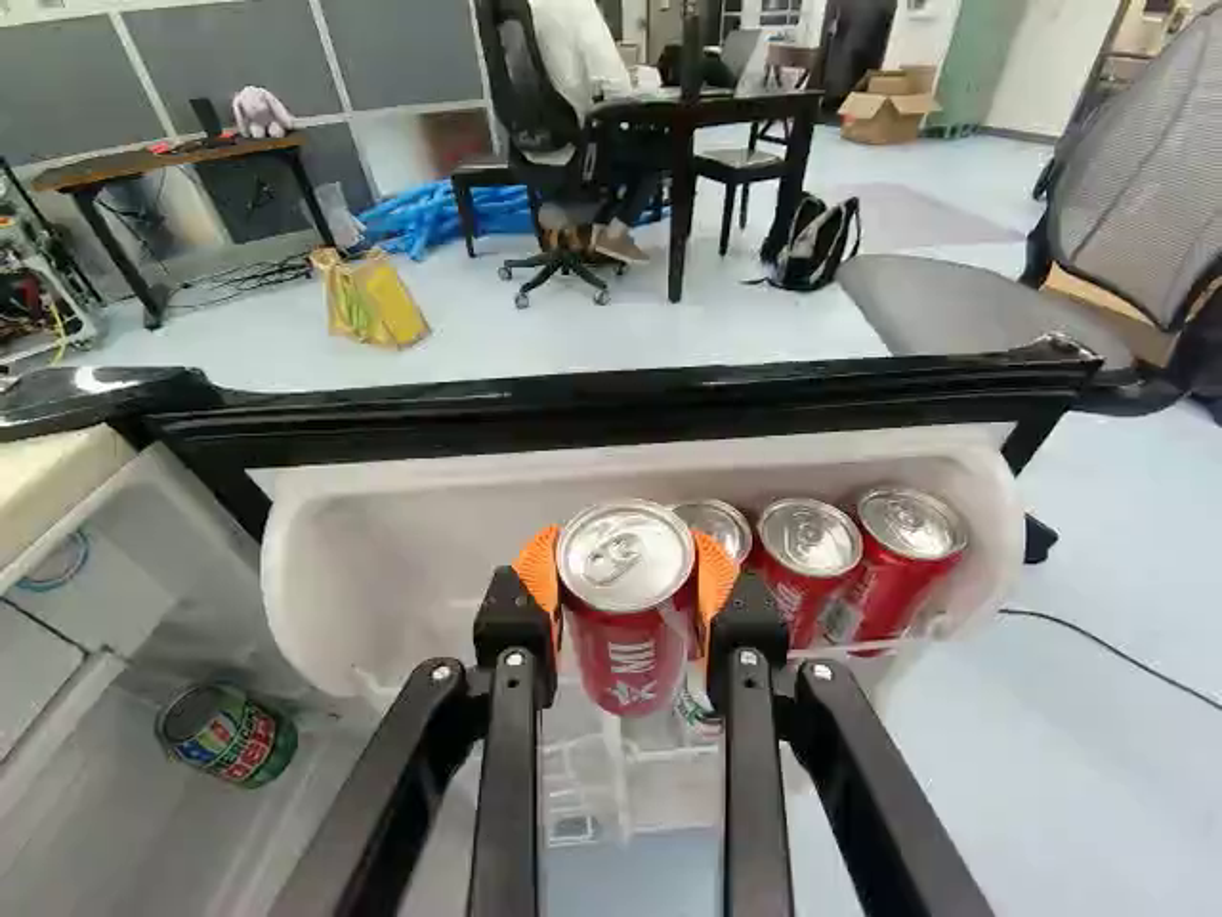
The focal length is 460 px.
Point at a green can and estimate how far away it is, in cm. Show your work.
Position in the image: (224, 738)
Edges: (168, 706), (289, 763)
Size in the image = √((289 - 168)² + (763 - 706)²) = 134 px
Real size ≈ 12.0 cm
Distance = focal length × real size / size in the image = 460 × 12.0 / 134 = 41.2 cm
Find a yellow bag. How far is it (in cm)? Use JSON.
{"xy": [373, 300], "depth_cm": 178.9}
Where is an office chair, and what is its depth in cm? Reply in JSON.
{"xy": [1129, 230], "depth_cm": 81.3}
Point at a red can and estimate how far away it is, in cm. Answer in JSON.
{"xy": [625, 650], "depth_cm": 18.1}
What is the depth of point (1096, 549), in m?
1.129
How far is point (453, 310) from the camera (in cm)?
218.8
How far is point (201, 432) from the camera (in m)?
0.211
